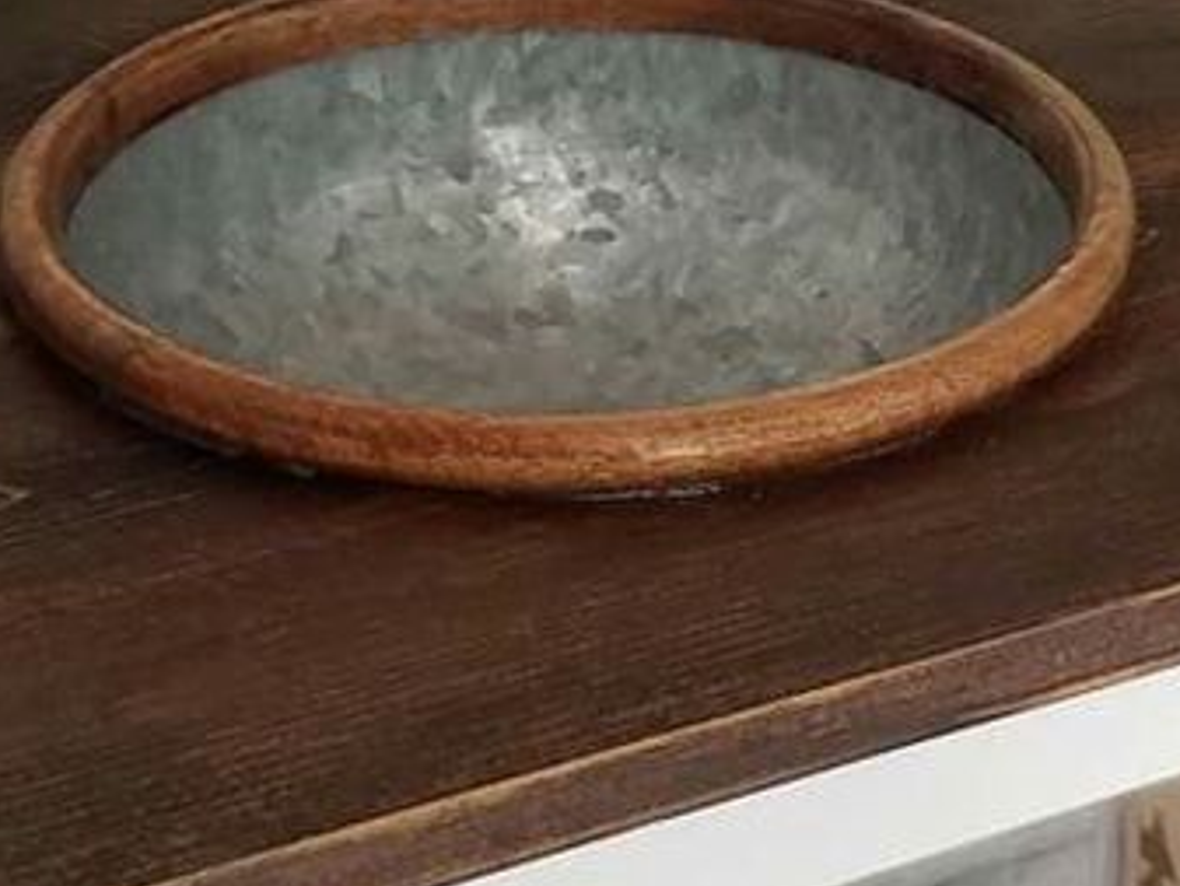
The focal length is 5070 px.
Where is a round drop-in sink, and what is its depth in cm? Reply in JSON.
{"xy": [561, 225], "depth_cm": 155.9}
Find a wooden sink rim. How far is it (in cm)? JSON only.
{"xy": [561, 443], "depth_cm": 129.4}
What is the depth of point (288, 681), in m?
1.234
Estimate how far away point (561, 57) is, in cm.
155.7
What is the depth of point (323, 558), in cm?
128.0
